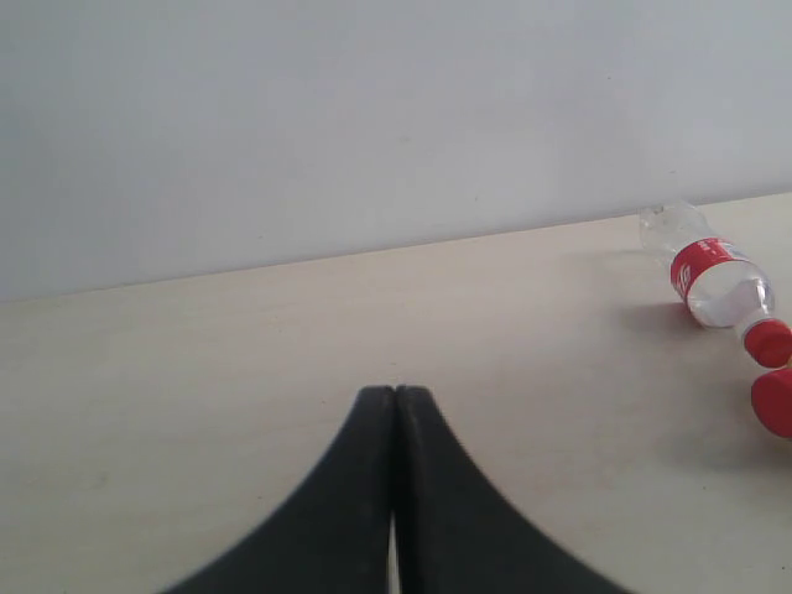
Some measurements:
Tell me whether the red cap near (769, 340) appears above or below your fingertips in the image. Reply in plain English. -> In the image, the red cap near (769, 340) is above the fingertips.
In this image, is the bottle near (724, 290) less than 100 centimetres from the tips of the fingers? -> Yes.
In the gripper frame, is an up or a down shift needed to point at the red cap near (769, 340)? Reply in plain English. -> For pointing at the red cap near (769, 340), the required vertical shift in the end effector's frame is down.
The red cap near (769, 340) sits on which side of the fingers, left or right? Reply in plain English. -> Aligning the TCP with the red cap near (769, 340) requires a shift to the right.
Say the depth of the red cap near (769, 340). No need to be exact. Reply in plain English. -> The image puts the red cap near (769, 340) at a depth of 40 centimetres.
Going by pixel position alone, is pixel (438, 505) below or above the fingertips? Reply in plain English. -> Pixel (438, 505) appears below the fingertips in the shot.
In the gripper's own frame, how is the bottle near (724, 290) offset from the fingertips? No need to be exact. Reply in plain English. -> In gripper coordinates, the offset from the fingertips to the bottle near (724, 290) is 25 centimetres to the right, 11 centimetres down and 34 centimetres forward.
